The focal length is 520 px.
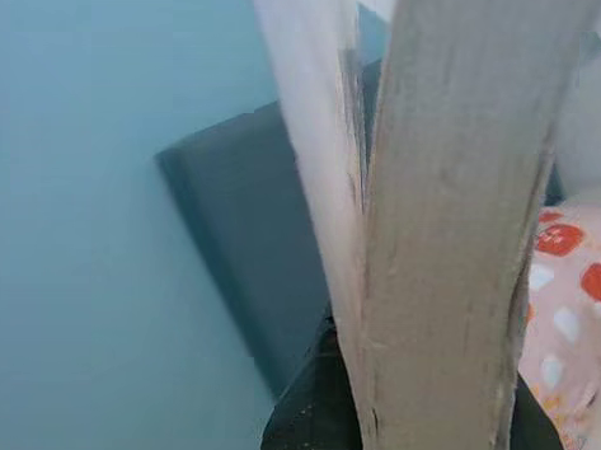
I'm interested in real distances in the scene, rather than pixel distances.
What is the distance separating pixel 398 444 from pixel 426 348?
0.012 m

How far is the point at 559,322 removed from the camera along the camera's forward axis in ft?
2.060

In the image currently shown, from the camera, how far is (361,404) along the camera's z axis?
0.195 feet

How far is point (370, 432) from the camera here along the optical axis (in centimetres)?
5.9

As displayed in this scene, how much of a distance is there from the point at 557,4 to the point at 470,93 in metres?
0.011

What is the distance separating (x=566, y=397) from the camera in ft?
1.912

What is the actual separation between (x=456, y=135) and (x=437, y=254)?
0.013 metres

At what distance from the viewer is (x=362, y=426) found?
6.0cm

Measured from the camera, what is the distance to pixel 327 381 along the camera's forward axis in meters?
0.067

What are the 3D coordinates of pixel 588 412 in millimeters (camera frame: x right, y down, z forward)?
(352, 229, 598)

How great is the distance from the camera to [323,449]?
0.059m

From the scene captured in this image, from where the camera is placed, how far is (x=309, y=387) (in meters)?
0.067

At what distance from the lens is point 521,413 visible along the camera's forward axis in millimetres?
65

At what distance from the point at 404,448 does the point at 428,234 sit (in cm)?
2.5

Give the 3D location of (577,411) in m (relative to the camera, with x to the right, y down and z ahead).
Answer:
(0.330, 0.221, 0.585)

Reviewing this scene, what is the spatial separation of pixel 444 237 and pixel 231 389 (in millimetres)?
836

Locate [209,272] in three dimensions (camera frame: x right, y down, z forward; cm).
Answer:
(-13.9, 7.4, 81.3)
